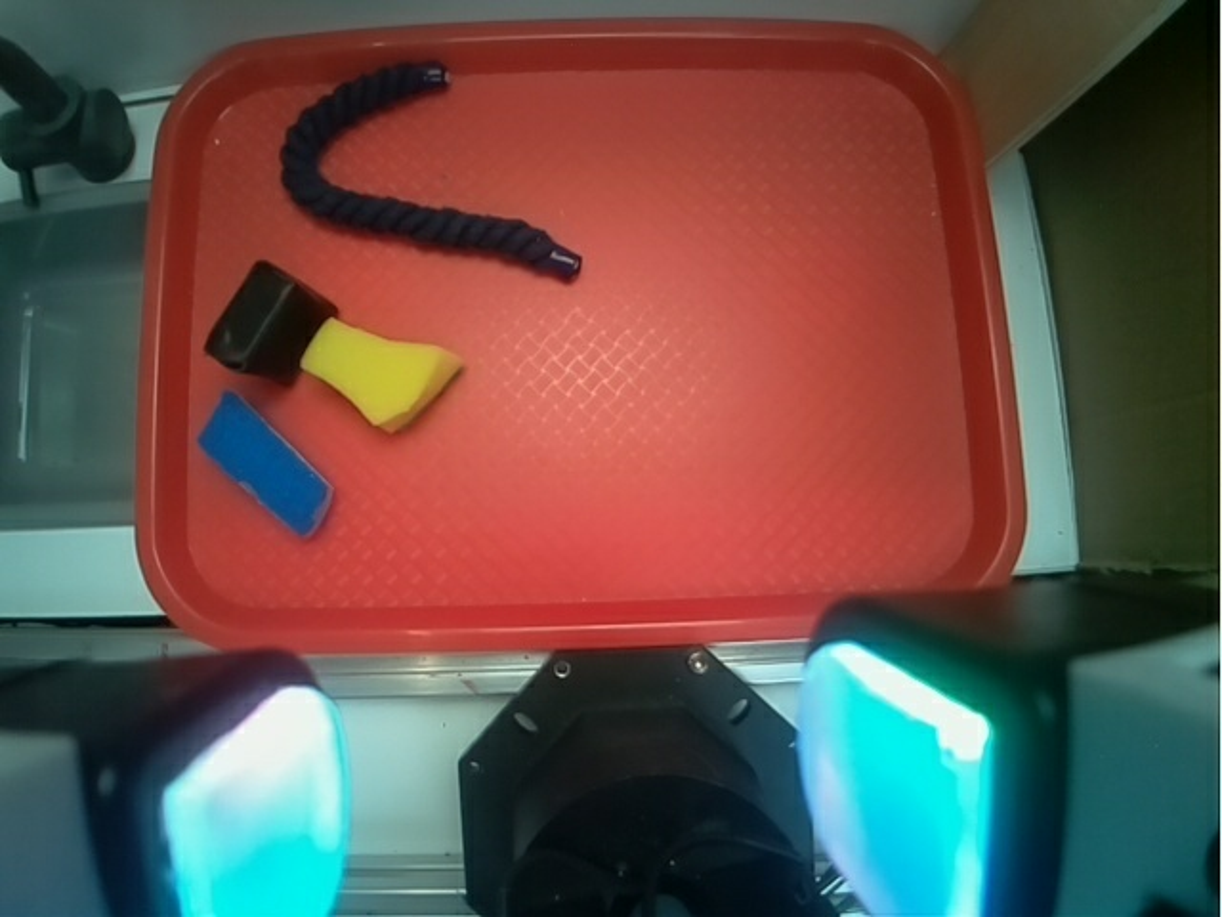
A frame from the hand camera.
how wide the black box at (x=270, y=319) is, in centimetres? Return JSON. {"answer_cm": 3.5}
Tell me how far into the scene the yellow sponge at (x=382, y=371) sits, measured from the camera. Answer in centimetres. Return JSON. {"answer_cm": 27.3}
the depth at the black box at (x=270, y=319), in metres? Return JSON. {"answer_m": 0.260}
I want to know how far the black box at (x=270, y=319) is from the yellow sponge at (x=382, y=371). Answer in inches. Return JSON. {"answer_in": 2.0}
